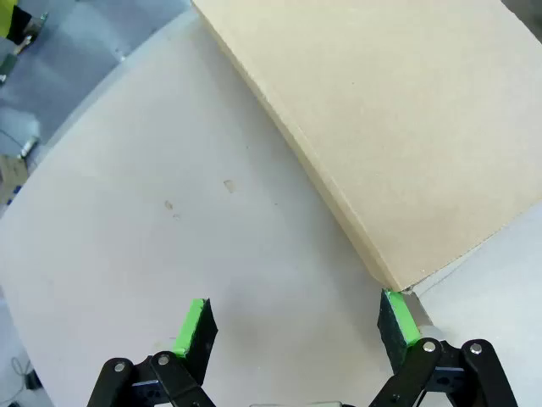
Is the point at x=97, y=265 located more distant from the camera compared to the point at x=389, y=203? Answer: Yes.
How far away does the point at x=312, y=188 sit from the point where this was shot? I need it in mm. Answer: Approx. 242 millimetres.
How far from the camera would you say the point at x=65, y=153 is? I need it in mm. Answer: Approx. 303 millimetres.
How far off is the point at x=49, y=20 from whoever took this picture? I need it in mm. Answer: Approx. 1642 millimetres.
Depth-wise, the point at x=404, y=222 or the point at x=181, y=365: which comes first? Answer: The point at x=181, y=365.
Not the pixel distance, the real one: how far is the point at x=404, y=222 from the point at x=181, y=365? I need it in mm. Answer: Approx. 102 millimetres.
